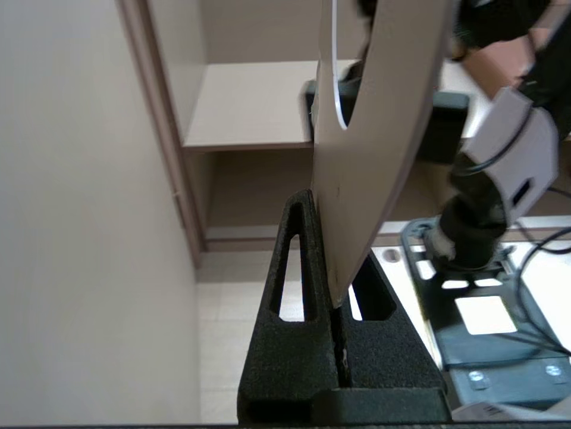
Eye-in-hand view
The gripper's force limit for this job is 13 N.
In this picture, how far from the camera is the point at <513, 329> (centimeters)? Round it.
46
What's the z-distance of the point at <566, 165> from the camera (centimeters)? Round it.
129
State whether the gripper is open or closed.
Closed on a thin object
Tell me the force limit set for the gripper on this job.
13 N
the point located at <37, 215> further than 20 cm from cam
yes
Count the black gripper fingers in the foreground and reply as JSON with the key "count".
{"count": 2}
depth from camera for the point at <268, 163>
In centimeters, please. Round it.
145
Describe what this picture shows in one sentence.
A black gripper holds a thin, pale flat piece with a curved cutout, with beige shelving behind it and dark robotic equipment with cables on the right.
